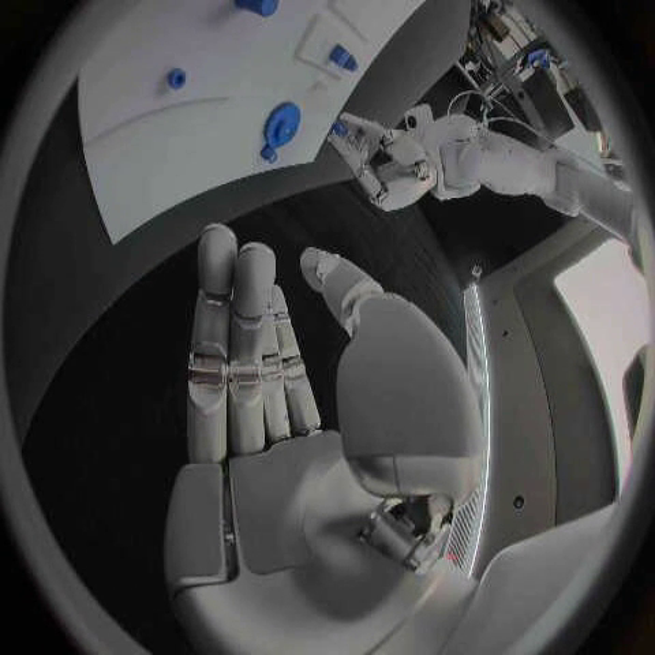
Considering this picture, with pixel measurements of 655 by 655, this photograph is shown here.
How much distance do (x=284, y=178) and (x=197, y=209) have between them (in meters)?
0.205

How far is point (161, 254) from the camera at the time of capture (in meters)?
0.210

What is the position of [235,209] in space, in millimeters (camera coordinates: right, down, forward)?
(-164, -178, 296)

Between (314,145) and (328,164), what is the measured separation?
0.473ft

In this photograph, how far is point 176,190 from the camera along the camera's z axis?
157mm

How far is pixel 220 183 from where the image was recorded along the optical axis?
0.209 meters

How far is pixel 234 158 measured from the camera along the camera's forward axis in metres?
0.196

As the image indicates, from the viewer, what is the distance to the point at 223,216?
28.2 cm

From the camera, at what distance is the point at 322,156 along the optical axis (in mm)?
384

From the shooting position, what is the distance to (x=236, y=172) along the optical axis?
220mm

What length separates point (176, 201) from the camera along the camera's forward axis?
167 mm

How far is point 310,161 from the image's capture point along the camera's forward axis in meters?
0.353

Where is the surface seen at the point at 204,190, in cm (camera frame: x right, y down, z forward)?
(-16.3, -15.0, 19.4)

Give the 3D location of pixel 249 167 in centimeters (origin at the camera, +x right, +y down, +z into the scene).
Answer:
(-11.5, -20.0, 23.1)
